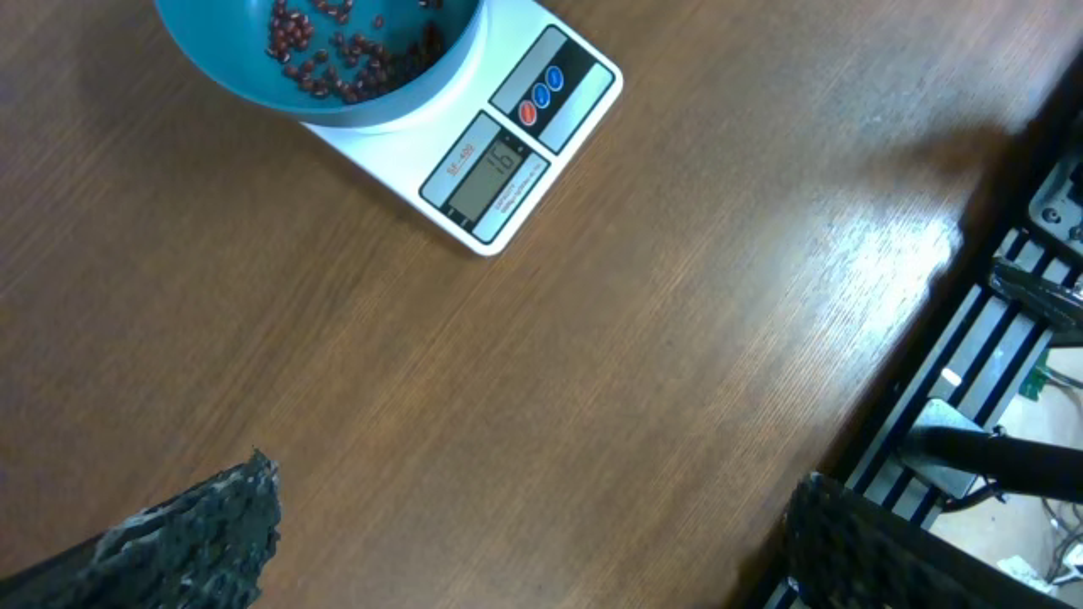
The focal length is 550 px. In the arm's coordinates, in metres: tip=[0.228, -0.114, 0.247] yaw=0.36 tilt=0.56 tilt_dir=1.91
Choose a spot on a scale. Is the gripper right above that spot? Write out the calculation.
Scale: at (471, 158)
Going straight down, the gripper lands at: (535, 401)
Gap right in the image ~ -0.041 m
Gap up in the image ~ 0.151 m
Image right, in the arm's axes = (cos(yaw), sin(yaw)) = (cos(0.36), sin(0.36)) = (0.936, 0.352)
Image up, in the arm's axes = (-sin(yaw), cos(yaw)) = (-0.352, 0.936)
Move = gap right * image right + gap up * image up = -0.041 * (0.936, 0.352) + 0.151 * (-0.352, 0.936) = (-0.092, 0.127) m
New position = tip + move = (0.228, -0.114) + (-0.092, 0.127) = (0.136, 0.013) m
Length of the move = sqrt((-0.092)**2 + 0.127**2) = 0.157 m
Lined up (within 0.02 m)? 0.157 >= 0.02, so no
